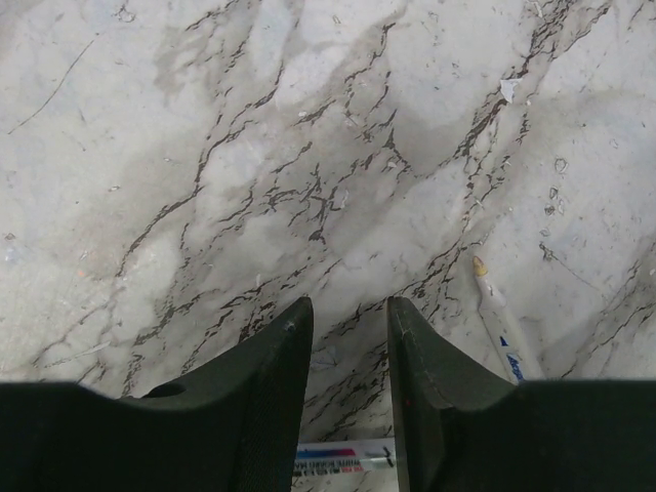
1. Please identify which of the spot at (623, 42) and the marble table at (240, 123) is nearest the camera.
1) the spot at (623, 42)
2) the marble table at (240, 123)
2) the marble table at (240, 123)
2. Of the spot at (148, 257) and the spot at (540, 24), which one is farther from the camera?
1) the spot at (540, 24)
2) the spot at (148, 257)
1) the spot at (540, 24)
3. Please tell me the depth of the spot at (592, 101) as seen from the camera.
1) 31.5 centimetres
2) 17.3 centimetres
2) 17.3 centimetres
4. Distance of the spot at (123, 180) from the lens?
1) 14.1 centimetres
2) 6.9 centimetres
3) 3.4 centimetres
1) 14.1 centimetres
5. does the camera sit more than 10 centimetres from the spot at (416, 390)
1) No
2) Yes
1) No
